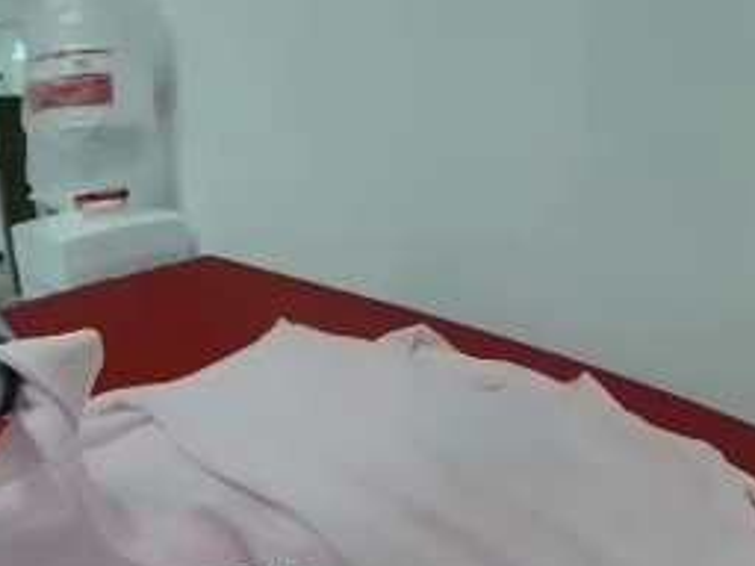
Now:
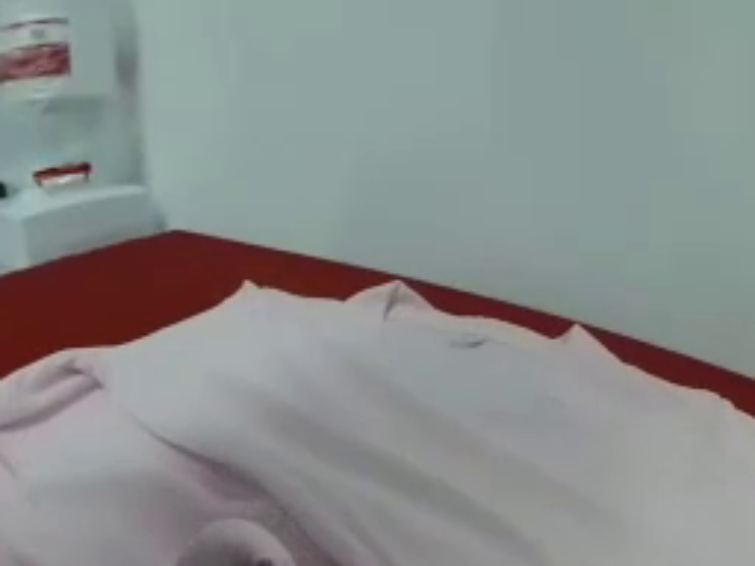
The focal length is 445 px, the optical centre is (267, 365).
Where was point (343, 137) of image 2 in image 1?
[374, 178]
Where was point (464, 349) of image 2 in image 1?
[482, 391]
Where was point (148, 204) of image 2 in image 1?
[184, 230]
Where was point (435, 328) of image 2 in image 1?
[456, 370]
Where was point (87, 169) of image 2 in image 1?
[124, 194]
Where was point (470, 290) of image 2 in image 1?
[490, 332]
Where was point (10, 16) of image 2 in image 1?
[54, 44]
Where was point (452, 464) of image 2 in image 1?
[468, 504]
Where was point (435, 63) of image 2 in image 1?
[464, 113]
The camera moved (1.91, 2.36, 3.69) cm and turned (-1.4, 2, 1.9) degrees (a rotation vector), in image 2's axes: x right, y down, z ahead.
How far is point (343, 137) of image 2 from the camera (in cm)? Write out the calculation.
Same point in image 1: (374, 178)
Lens distortion: too large to triangulate
Estimated depth ≈ 56.4 cm
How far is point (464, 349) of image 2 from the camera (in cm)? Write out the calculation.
Same point in image 1: (482, 391)
Lens distortion: too large to triangulate
Estimated depth ≈ 38.2 cm
